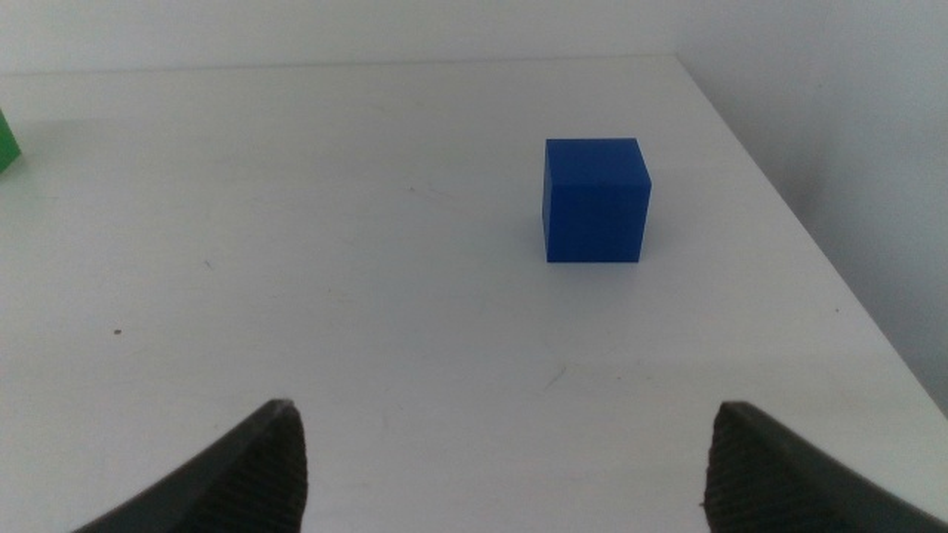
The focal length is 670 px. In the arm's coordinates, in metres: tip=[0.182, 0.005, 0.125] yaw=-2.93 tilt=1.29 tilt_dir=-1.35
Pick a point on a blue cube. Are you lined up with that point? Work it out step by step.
Blue cube: pixel (596, 200)
Where the gripper would land if it went straight down: below the image
Gap right in the image: about 0.054 m
Gap up in the image: about 0.223 m
Image right, in the arm's axes = (cos(yaw), sin(yaw)) = (cos(-2.93), sin(-2.93)) = (-0.978, -0.210)
Image up, in the arm's axes = (-sin(yaw), cos(yaw)) = (0.210, -0.978)
Move = gap right * image right + gap up * image up = 0.054 * (-0.978, -0.210) + 0.223 * (0.210, -0.978) = (-0.006, -0.229) m
Goal = tip + move = (0.182, 0.005) + (-0.006, -0.229) = (0.176, -0.224) m
Length of the move = sqrt((-0.006)^2 + (-0.229)^2) = 0.229 m
Lined up (within 0.02 m)? 0.229 >= 0.02, so no
